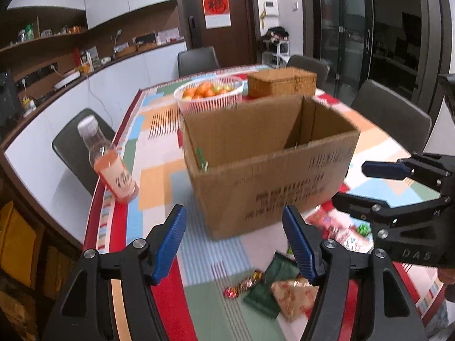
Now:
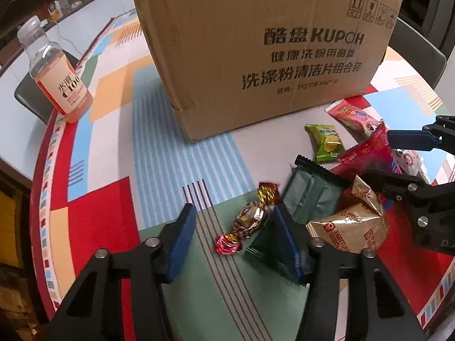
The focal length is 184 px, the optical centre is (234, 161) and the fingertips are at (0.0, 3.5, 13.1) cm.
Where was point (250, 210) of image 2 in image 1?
[247, 280]
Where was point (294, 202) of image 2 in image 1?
[271, 277]
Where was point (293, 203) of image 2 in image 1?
[270, 277]
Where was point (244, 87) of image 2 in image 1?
[246, 219]
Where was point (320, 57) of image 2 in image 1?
[291, 196]
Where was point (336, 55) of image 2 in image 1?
[303, 191]
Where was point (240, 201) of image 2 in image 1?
[242, 275]
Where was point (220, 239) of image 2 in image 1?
[229, 289]
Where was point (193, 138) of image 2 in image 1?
[218, 238]
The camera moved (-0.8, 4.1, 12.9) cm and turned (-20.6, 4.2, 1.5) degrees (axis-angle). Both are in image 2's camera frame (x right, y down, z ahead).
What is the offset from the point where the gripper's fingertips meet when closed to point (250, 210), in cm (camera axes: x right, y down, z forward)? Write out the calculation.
In image 1: (247, 280)
Lens distortion: too large to triangulate
Depth ≈ 12.2 cm
Right of the camera = (x − centre x) × depth / focal length = (250 − 234) × 12.2 / 184 = 1.1 cm
Down from the camera = (y − centre y) × depth / focal length = (210 − 161) × 12.2 / 184 = 3.2 cm
Offset = (right, down, depth) − fingertips = (1.1, 3.2, 12.2) − (0.0, 3.5, 13.1) = (1.1, -0.3, -0.9) cm
If I closed now, would that point be between the fingertips? yes
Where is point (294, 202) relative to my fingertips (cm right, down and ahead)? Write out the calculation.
In image 1: (271, 277)
Lens distortion: too large to triangulate
Depth ≈ 13.0 cm
Right of the camera ≈ 4.5 cm
Down from the camera ≈ 3.1 cm
Offset = (right, down, depth) − fingertips = (4.5, 3.1, 13.0) − (0.0, 3.5, 13.1) = (4.5, -0.4, -0.1) cm
If I closed now, would that point be between the fingertips? maybe
